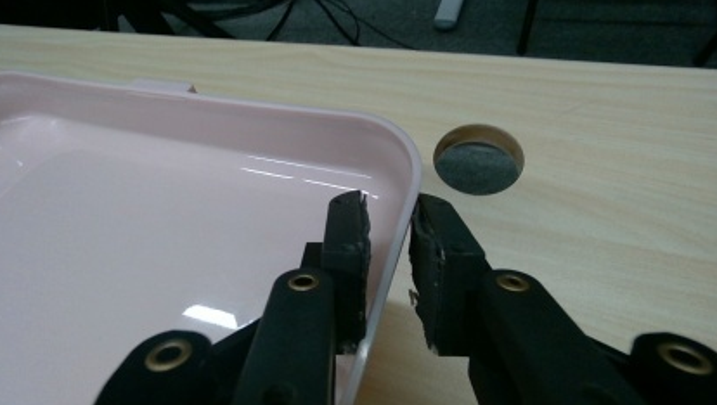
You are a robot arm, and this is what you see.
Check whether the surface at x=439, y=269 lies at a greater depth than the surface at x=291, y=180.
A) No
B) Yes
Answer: A) No
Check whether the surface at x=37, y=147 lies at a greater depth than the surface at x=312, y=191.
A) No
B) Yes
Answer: B) Yes
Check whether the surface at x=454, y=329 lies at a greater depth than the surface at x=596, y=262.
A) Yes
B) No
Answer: B) No
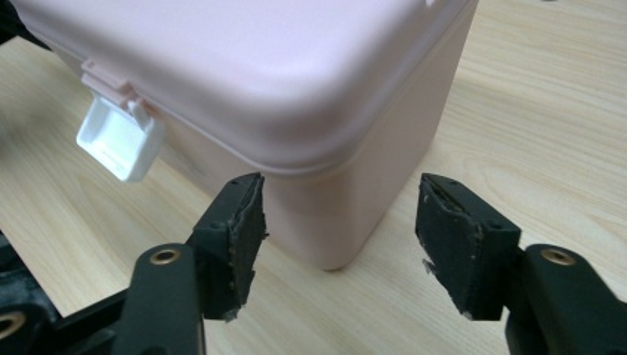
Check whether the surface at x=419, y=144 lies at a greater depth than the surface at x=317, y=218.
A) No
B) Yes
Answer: B) Yes
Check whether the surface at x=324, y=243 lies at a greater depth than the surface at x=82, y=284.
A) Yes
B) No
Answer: B) No
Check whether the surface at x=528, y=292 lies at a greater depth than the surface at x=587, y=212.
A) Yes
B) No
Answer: B) No
